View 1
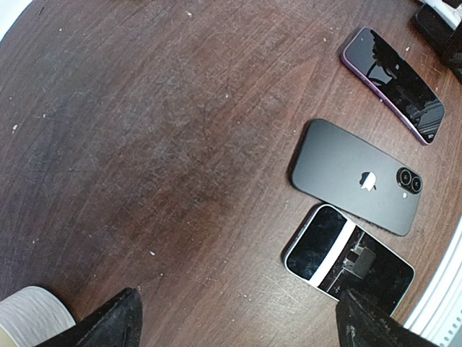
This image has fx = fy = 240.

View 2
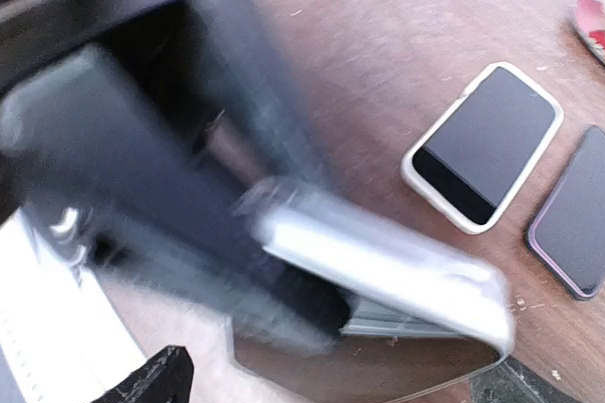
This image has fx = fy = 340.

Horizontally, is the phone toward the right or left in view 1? right
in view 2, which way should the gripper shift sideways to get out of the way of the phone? left
